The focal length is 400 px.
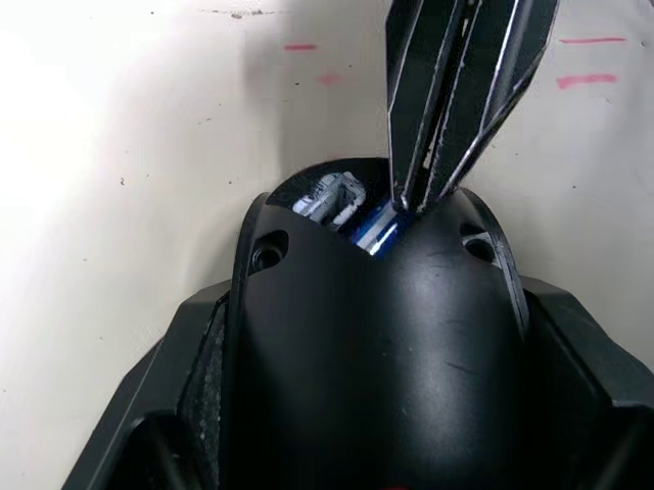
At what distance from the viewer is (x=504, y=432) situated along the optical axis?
6.9 cm

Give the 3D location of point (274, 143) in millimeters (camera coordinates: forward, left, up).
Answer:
(131, 17, 33)

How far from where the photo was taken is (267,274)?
0.267 feet

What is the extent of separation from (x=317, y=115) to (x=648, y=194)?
0.340 ft

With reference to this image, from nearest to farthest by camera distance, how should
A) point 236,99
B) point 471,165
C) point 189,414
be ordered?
point 189,414 < point 471,165 < point 236,99

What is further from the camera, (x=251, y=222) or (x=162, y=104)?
(x=162, y=104)

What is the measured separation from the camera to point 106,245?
117 millimetres

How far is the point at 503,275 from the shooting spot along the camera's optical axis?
0.268 ft

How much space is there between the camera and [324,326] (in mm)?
74

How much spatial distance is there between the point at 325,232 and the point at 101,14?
6.13 inches

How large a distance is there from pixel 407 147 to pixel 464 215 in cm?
2.0

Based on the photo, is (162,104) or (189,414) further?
(162,104)

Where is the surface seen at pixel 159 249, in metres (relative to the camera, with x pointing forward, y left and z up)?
(0.115, 0.048, -0.001)

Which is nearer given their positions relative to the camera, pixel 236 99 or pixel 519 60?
pixel 519 60

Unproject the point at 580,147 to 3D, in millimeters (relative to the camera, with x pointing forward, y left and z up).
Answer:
(124, -80, 31)

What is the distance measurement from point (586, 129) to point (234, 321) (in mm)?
125

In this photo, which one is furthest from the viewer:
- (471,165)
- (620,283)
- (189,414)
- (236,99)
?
(236,99)

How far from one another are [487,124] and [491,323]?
38mm

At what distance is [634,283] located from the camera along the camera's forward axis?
0.104 m

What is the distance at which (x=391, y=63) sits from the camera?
0.274 ft

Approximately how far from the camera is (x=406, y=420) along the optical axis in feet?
0.224

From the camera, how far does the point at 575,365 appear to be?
0.206ft

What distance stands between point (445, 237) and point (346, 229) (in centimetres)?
2.1
